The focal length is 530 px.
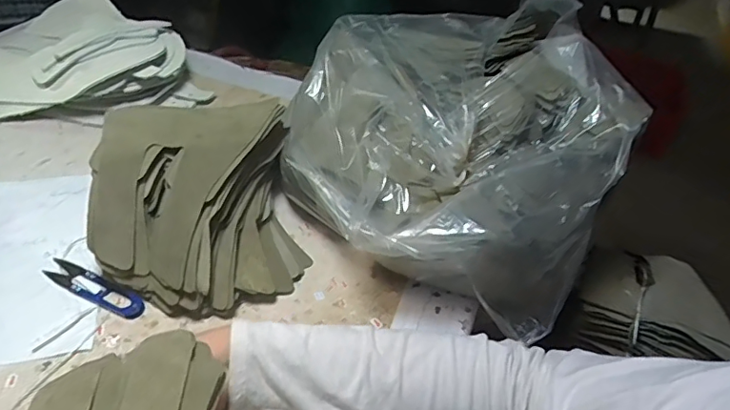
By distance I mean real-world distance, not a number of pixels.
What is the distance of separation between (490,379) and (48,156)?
50.3 cm

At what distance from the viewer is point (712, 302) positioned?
0.530 meters

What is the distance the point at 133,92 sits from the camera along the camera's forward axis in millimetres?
593

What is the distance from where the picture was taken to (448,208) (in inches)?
16.65

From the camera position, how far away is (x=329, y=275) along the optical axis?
49.0 centimetres

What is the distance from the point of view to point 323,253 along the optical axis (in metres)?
0.505

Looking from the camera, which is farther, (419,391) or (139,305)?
(139,305)

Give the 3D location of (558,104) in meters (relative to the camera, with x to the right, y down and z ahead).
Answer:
(0.171, -0.089, 0.469)

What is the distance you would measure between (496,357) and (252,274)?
21.6 cm

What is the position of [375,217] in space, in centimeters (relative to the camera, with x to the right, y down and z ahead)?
(0.9, 1.1, 43.7)

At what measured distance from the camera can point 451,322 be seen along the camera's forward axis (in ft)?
1.528

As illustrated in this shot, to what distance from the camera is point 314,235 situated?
20.48 inches

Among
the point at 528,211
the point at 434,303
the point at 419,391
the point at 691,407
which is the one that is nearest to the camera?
the point at 691,407

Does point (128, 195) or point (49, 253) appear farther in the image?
point (49, 253)

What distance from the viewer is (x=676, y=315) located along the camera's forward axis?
20.61 inches

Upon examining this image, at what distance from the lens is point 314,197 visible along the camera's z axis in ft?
1.533

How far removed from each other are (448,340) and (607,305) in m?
0.254

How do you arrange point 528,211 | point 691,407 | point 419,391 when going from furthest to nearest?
1. point 528,211
2. point 419,391
3. point 691,407

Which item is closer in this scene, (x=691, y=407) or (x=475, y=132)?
(x=691, y=407)

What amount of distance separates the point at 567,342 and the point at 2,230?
594 mm

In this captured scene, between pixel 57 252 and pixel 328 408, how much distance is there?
0.302 metres

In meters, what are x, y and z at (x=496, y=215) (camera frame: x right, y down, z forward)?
(0.107, 0.008, 0.428)

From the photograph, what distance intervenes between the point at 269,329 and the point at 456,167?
0.201 meters
